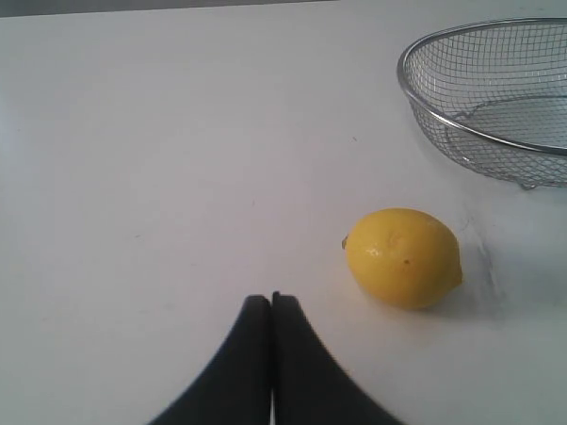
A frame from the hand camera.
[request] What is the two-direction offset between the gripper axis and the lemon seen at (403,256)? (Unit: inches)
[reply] 2.7 in to the right / 1.4 in down.
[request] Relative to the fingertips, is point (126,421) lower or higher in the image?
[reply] Lower.
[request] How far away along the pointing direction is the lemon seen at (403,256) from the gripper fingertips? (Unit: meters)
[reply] 0.111 m.
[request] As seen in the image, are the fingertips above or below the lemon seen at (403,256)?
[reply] Below.
